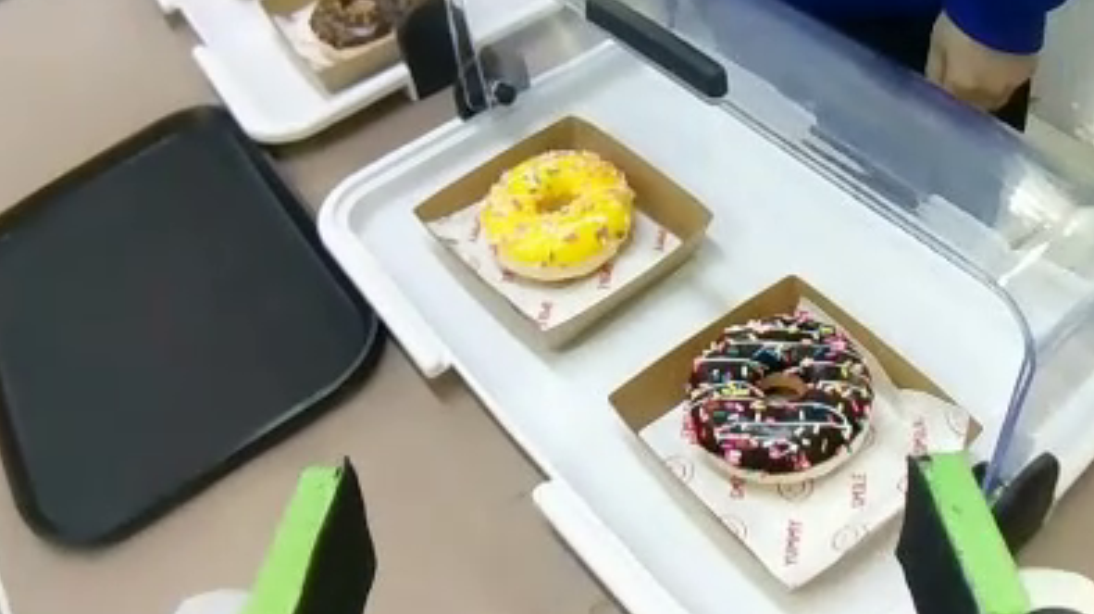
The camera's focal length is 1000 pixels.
Between the yellow donut seen at (559, 212) and the black tray seen at (162, 312), the distance is 11.1 inches.
In reality, the yellow donut is 3.4 inches wide.
